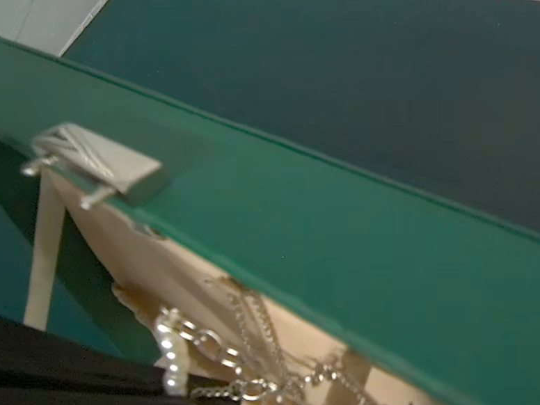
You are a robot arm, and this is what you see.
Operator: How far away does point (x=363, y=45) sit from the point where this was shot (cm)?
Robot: 39.7 centimeters.
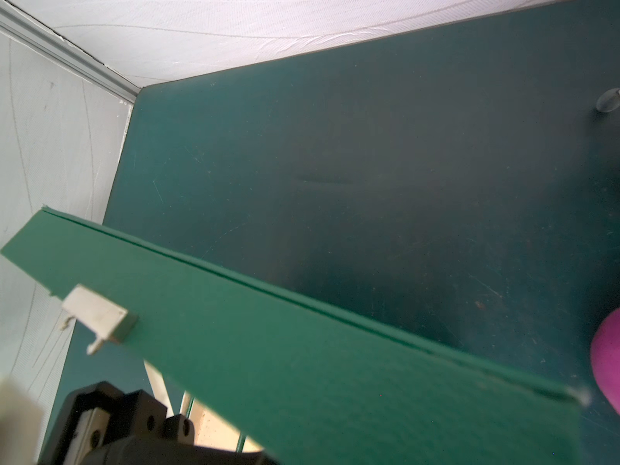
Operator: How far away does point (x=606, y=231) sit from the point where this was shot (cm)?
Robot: 19.2 centimeters.
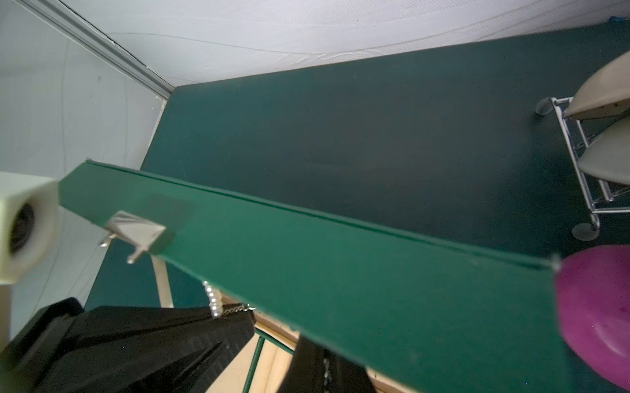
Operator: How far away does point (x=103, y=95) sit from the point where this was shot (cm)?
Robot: 47.2 centimeters.
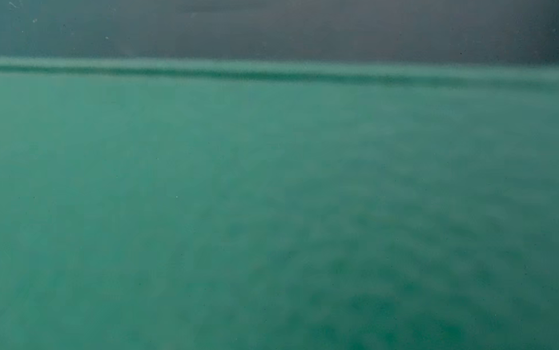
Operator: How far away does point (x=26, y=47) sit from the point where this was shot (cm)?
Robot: 32.9 centimeters.
